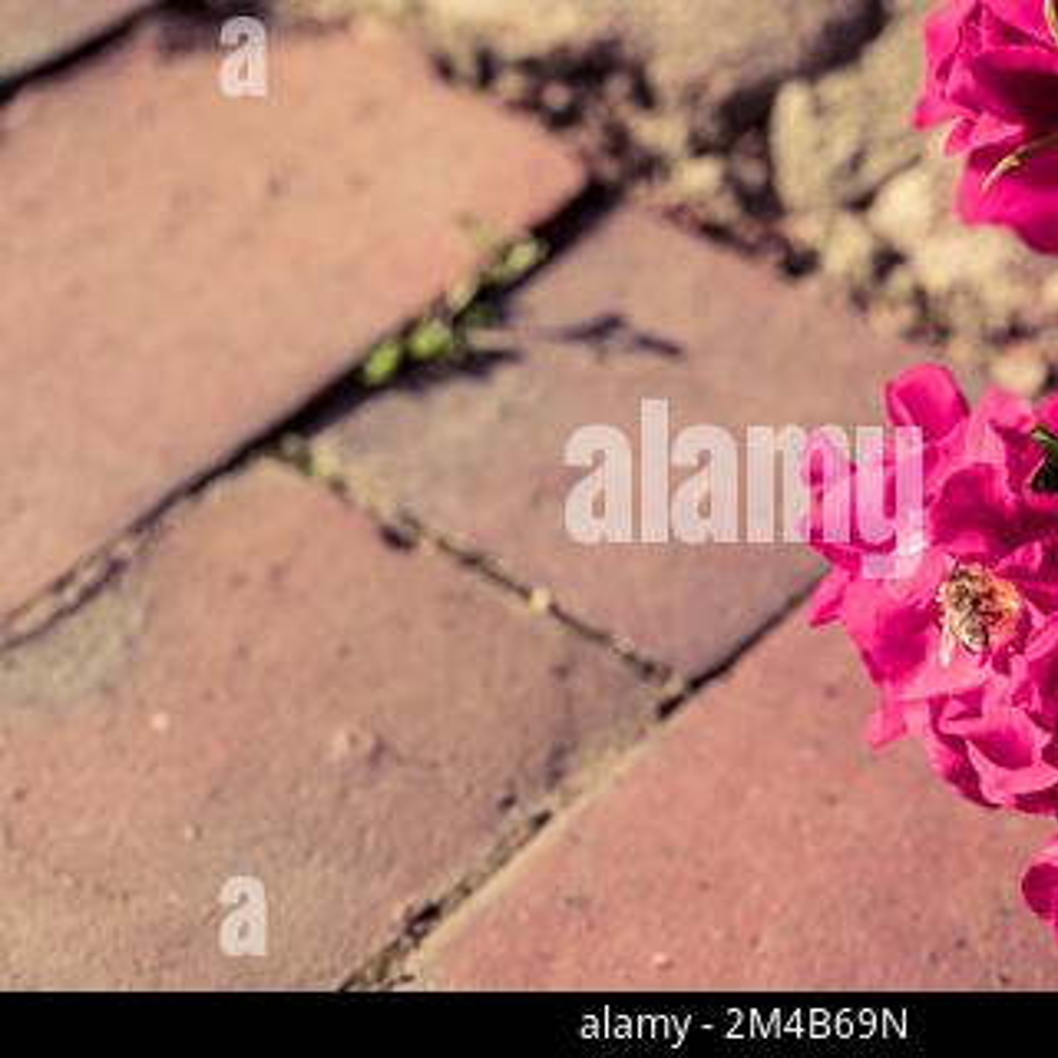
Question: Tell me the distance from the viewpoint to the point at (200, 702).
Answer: 65.6 cm

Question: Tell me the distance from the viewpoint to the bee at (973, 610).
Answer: 47.0 cm

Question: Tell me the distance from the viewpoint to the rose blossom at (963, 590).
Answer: 47.2 cm

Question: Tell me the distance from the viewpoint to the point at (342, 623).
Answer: 67.3 cm

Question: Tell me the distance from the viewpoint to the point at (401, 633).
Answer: 67.1 cm

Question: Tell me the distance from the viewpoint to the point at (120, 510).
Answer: 69.6 cm

